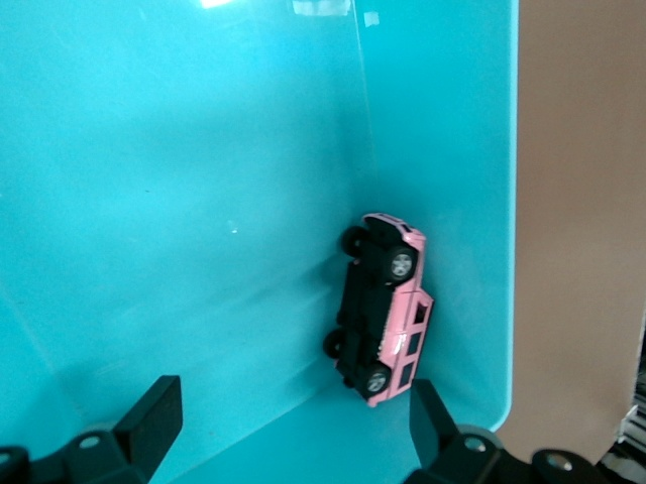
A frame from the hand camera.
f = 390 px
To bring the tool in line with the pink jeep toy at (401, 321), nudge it right.
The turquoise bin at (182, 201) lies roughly twelve centimetres from the fingertips.
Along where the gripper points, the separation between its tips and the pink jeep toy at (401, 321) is nine centimetres.
